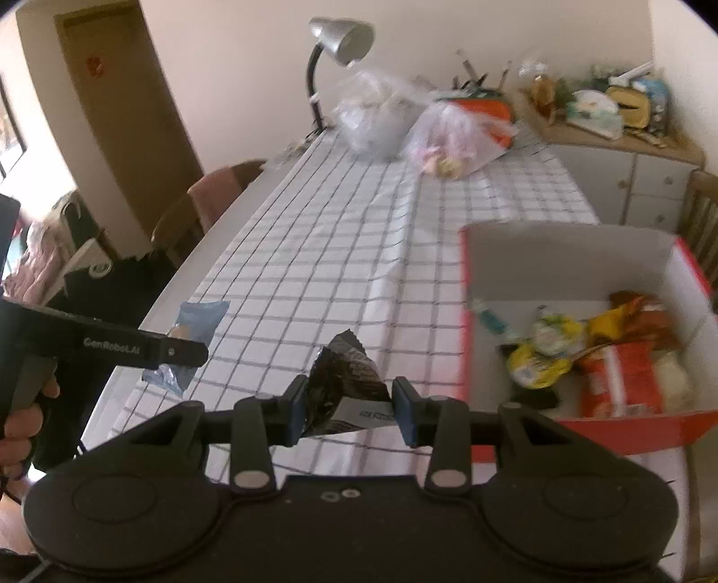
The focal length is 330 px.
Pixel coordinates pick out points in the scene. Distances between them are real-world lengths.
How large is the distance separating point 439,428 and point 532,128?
37.93 inches

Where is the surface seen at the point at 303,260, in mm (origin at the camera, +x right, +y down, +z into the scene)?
(-80, -72, 525)

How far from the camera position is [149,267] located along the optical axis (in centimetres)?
80.2

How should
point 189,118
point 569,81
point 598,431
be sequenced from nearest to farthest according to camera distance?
point 598,431 < point 569,81 < point 189,118

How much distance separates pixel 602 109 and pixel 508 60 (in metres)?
0.34

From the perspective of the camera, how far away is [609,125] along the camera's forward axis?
601mm

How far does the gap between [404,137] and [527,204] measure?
0.33 meters

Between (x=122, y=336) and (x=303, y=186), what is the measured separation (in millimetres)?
656

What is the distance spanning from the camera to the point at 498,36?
0.71 metres

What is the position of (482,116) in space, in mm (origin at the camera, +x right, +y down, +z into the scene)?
(250, -367, 539)

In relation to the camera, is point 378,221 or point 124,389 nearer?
point 124,389

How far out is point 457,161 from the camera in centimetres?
58.4

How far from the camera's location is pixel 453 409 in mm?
87

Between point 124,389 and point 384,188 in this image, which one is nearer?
point 124,389

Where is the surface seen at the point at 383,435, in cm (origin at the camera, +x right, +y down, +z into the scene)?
(2.8, 12.3, 29.9)

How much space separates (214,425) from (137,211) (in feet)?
8.05

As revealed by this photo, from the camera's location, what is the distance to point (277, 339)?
416mm

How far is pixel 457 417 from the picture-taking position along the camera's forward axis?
8.2 cm

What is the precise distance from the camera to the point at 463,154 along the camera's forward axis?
1.872 feet

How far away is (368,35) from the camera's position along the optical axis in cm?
64.5

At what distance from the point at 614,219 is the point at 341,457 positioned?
99.1 cm

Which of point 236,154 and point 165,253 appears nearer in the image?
point 165,253

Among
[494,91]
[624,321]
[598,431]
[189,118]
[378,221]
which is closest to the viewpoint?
[598,431]
